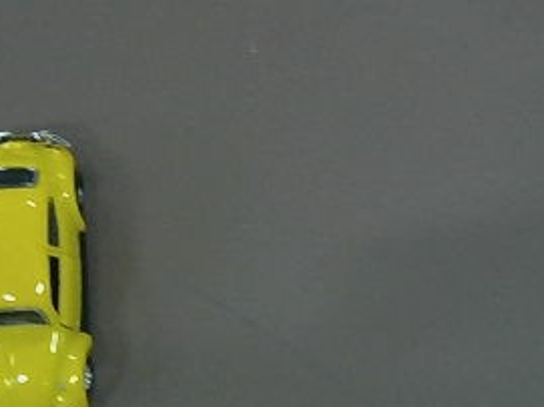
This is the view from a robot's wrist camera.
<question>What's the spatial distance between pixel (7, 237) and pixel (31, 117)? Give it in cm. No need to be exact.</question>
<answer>6 centimeters</answer>
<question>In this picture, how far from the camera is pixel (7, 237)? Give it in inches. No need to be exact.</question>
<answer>14 inches</answer>
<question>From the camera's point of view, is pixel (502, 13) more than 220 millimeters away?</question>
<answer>yes</answer>
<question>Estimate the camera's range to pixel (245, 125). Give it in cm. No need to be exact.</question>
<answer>38 centimeters</answer>
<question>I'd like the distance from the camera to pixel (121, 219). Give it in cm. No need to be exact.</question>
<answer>37 centimeters</answer>
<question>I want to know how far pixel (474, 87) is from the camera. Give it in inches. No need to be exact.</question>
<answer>15 inches</answer>
